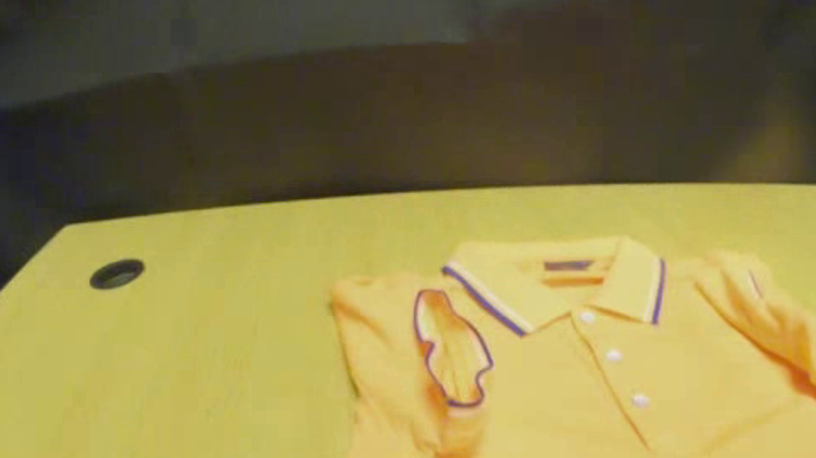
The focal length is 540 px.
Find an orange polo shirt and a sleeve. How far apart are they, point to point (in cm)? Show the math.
Orange polo shirt: pixel (592, 374), depth: about 33.6 cm
Sleeve: pixel (411, 345), depth: about 34.3 cm
Gap in the image plane: about 11.8 cm
Depth gap = 34.3 - 33.6 = 0.7 cm
Total distance = sqrt(gap in the image plane^2 + depth gap^2) = sqrt(11.8^2 + 0.7^2) = 11.8 cm
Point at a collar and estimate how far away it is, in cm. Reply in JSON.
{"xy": [502, 269], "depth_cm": 43.3}
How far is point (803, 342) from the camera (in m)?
0.322
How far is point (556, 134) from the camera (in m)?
0.585
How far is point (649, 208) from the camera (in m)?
0.573
